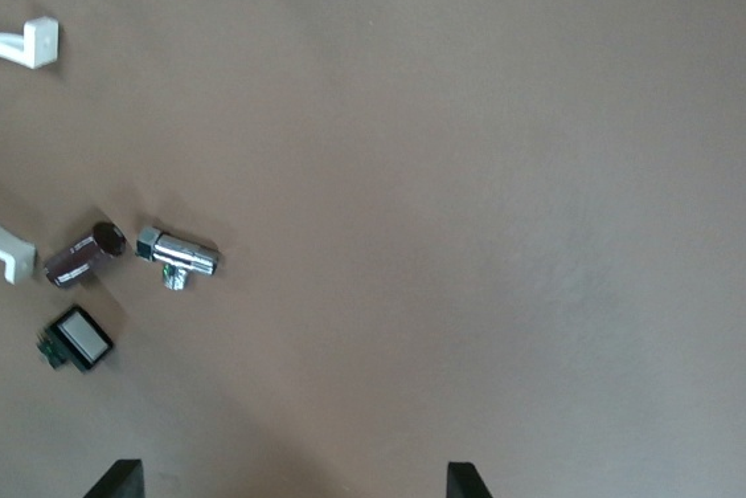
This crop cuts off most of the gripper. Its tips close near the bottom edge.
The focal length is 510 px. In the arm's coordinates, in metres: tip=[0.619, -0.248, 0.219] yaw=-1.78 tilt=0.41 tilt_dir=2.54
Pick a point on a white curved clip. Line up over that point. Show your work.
White curved clip: at (33, 50)
Spot straight below the gripper: (362, 242)
Gap right in the image ≈ -0.205 m
Gap up in the image ≈ 0.127 m
Image right, in the arm's axes = (cos(yaw), sin(yaw)) = (cos(-1.78), sin(-1.78)) = (-0.208, -0.978)
Image up, in the arm's axes = (-sin(yaw), cos(yaw)) = (0.978, -0.208)
Move = gap right × image right + gap up × image up = -0.205 × (-0.208, -0.978) + 0.127 × (0.978, -0.208) = (0.167, 0.174) m
Target = tip + move = (0.619, -0.248) + (0.167, 0.174) = (0.786, -0.074) m
Length of the move = √(0.167² + 0.174²) = 0.241 m
Lined up to begin with (within 0.02 m)? 0.241 ≥ 0.02, so no
